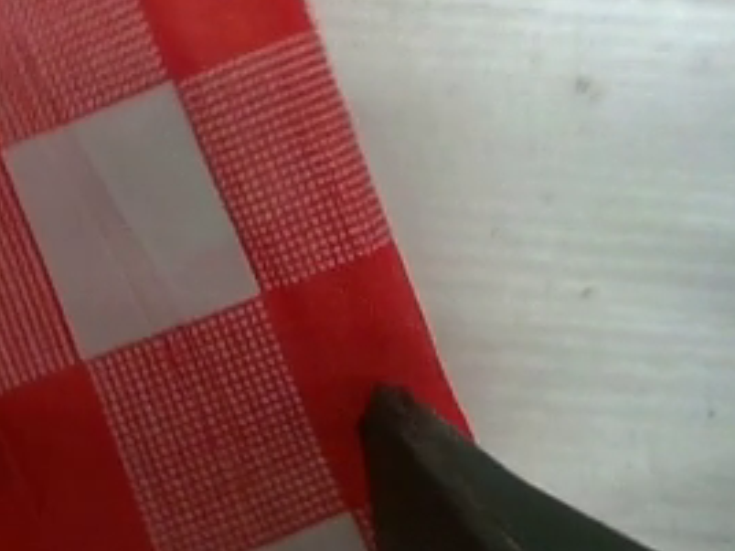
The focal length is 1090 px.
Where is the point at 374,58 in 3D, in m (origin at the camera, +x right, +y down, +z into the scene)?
(0.001, -0.031, 0.159)

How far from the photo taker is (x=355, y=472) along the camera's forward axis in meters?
0.154

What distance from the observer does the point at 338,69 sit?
159 mm

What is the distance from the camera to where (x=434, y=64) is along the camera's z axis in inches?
6.29

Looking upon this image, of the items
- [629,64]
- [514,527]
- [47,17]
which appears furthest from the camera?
[629,64]

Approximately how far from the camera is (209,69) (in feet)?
0.476

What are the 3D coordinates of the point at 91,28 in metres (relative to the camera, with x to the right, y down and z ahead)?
(-0.037, -0.033, 0.142)

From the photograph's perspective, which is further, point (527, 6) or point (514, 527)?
point (527, 6)

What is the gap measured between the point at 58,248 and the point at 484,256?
0.204 ft

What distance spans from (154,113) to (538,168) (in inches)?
2.23

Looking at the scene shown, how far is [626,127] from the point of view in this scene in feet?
0.535

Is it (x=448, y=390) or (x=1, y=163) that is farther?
(x=448, y=390)

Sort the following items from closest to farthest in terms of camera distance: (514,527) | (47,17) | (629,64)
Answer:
1. (514,527)
2. (47,17)
3. (629,64)

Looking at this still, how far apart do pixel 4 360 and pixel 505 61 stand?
83 millimetres

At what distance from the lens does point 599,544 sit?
3.73 inches

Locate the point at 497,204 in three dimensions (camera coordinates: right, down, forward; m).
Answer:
(0.019, -0.010, 0.164)

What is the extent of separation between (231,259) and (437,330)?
0.035m

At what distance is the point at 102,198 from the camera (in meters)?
0.145

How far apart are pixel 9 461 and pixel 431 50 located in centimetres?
8.4

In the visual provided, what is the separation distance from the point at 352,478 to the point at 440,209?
1.63 inches

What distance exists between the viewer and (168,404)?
15.0 cm

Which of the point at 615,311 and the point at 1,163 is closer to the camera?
the point at 1,163

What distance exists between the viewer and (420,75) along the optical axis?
16.0 centimetres
